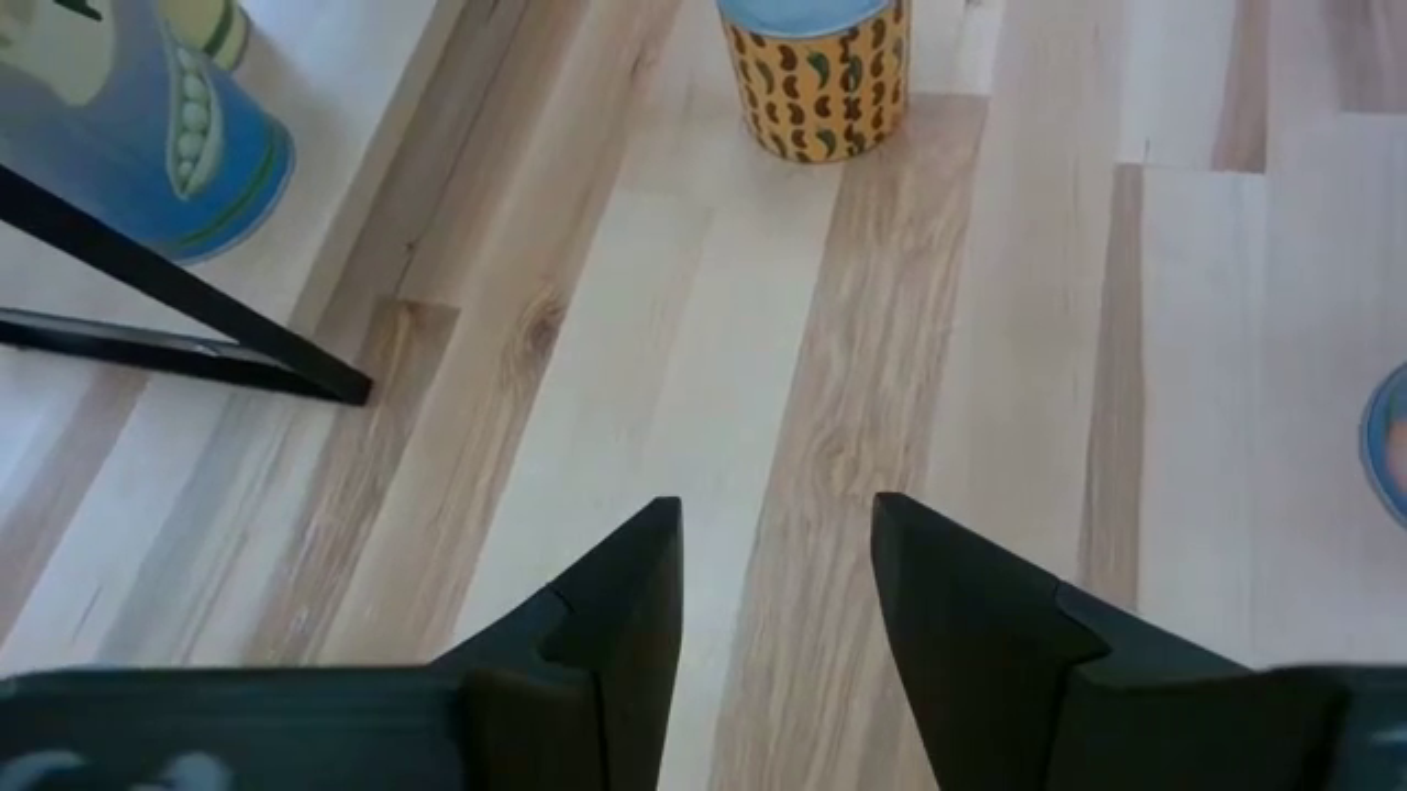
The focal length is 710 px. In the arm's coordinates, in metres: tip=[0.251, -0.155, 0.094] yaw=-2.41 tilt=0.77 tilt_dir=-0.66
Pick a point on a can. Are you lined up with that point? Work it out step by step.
Can: at (139, 135)
Spot straight below the gripper: (808, 611)
Error right in the image ≈ -0.182 m
Error up in the image ≈ 0.128 m
Image right, in the arm's axes = (cos(yaw), sin(yaw)) = (cos(-2.41), sin(-2.41)) = (-0.744, -0.668)
Image up, in the arm's axes = (-sin(yaw), cos(yaw)) = (0.668, -0.744)
Move = error right · image right + error up · image up = -0.182 · (-0.744, -0.668) + 0.128 · (0.668, -0.744) = (0.221, 0.026) m
Target = tip + move = (0.251, -0.155) + (0.221, 0.026) = (0.472, -0.129) m
Length of the move = √(0.221² + 0.026²) = 0.223 m
Lined up (within 0.02 m)? 0.223 ≥ 0.02, so no
